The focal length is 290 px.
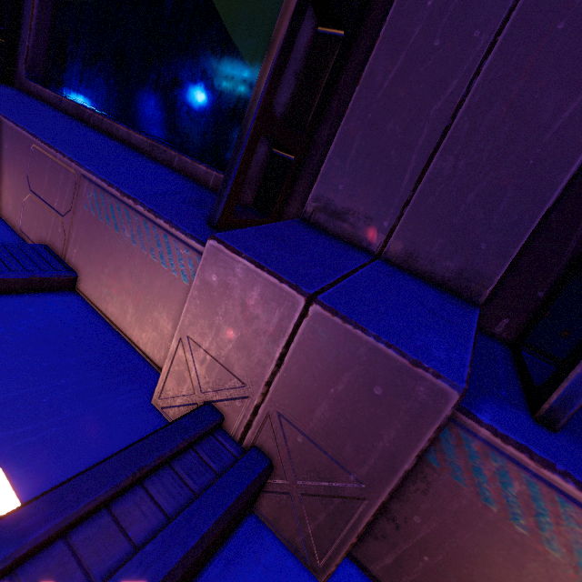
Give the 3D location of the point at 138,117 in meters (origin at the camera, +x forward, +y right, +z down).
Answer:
(2.39, -1.25, -1.42)

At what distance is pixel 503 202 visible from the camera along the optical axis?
3.43 ft

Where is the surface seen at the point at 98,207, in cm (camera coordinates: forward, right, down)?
(152, -101, -44)

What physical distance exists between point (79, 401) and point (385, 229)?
4.51 ft

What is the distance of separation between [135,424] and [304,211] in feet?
3.76

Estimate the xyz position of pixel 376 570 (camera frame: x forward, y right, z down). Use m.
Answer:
(0.93, 0.28, 0.90)

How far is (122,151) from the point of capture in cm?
203

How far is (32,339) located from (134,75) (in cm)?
228

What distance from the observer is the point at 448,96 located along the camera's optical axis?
3.61 ft

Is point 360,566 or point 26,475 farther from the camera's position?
point 360,566

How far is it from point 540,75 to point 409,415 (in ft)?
3.90

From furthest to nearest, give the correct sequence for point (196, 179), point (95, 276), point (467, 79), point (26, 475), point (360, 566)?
point (196, 179), point (95, 276), point (467, 79), point (360, 566), point (26, 475)

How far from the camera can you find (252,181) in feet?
5.55

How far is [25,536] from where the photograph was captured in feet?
1.81

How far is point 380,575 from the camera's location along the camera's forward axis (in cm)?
93

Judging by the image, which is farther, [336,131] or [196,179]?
[196,179]

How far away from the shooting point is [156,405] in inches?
46.9

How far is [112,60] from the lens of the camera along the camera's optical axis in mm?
2498

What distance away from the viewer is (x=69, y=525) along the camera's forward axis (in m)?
0.61

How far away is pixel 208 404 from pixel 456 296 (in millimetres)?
1006

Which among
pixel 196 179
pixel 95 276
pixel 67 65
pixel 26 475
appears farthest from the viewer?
pixel 67 65

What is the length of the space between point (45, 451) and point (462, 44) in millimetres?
1972

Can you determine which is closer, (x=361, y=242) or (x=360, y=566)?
(x=360, y=566)
